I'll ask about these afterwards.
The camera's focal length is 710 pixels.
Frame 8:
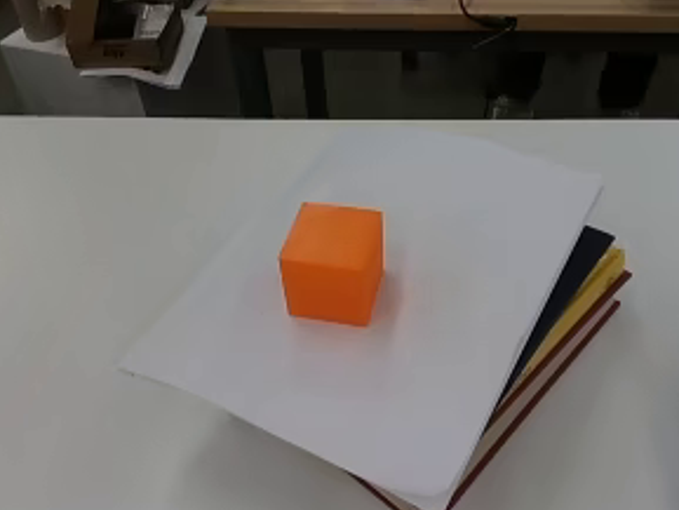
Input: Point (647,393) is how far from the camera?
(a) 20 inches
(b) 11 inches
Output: (a) 20 inches
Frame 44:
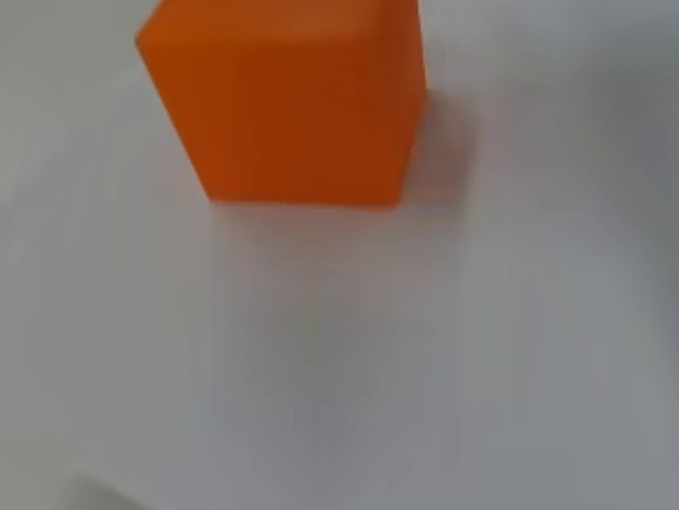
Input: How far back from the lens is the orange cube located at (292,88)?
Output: 6 inches.
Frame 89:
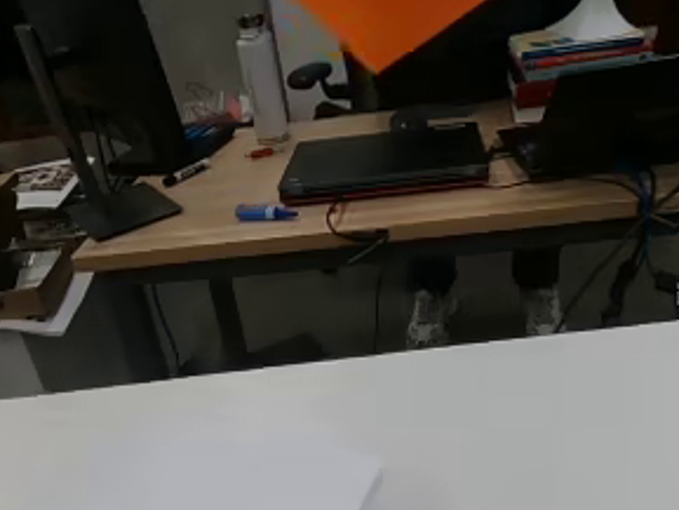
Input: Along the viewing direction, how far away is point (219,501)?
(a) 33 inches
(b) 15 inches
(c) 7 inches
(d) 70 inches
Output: (b) 15 inches
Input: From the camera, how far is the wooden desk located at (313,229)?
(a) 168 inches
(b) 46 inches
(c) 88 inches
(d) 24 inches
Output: (b) 46 inches
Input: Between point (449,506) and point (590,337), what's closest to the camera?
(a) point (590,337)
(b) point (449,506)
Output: (b) point (449,506)
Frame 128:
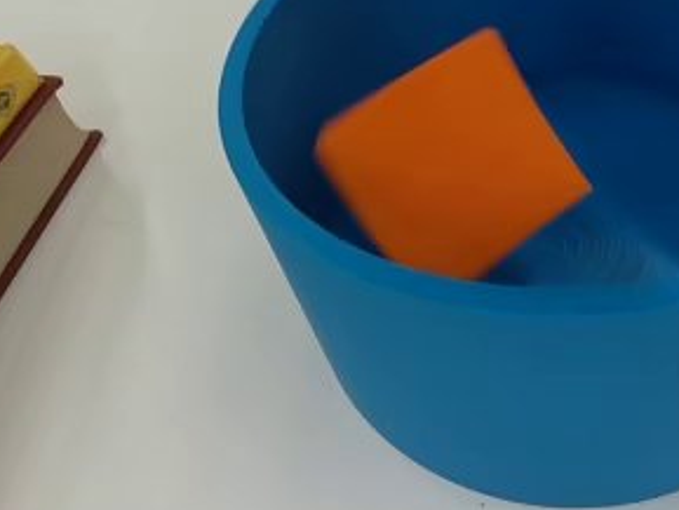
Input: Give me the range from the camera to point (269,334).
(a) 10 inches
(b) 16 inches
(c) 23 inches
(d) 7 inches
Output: (a) 10 inches
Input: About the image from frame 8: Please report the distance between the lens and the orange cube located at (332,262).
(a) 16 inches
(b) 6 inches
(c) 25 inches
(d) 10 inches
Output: (a) 16 inches
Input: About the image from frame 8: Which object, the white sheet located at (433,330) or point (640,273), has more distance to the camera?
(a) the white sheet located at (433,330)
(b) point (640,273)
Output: (b) point (640,273)
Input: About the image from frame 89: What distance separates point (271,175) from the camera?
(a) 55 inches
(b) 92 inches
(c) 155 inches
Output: (a) 55 inches
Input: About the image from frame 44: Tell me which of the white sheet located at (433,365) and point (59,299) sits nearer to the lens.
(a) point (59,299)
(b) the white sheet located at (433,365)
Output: (b) the white sheet located at (433,365)
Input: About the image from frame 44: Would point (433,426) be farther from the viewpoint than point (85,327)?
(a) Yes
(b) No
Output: (b) No
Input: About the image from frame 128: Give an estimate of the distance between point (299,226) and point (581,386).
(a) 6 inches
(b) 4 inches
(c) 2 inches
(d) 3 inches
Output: (d) 3 inches
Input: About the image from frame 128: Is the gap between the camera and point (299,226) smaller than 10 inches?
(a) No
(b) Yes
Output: (b) Yes
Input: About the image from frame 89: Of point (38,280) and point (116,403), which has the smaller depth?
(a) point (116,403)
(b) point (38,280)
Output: (a) point (116,403)
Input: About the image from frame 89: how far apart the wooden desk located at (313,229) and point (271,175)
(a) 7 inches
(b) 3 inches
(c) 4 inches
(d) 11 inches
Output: (d) 11 inches
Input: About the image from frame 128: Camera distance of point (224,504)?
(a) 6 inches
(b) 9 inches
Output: (b) 9 inches
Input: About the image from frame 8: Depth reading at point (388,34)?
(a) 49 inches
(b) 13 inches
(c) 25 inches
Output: (a) 49 inches
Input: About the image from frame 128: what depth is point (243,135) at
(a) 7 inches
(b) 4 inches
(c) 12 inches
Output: (a) 7 inches
